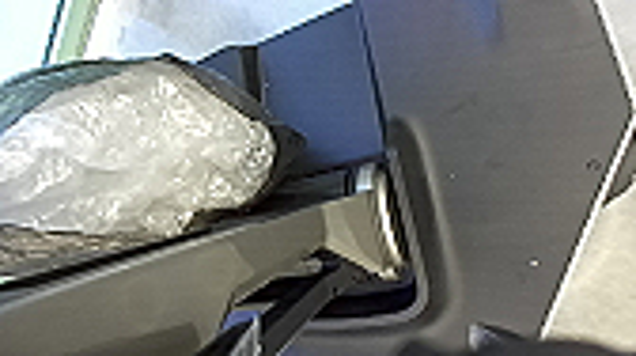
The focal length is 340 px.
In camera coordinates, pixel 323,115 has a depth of 468 millimeters.
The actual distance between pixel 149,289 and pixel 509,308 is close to 335 millimeters.
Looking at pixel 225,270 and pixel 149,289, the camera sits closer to pixel 149,289.
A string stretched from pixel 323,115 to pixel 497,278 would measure 283 millimeters.
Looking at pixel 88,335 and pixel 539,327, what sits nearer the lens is pixel 88,335.
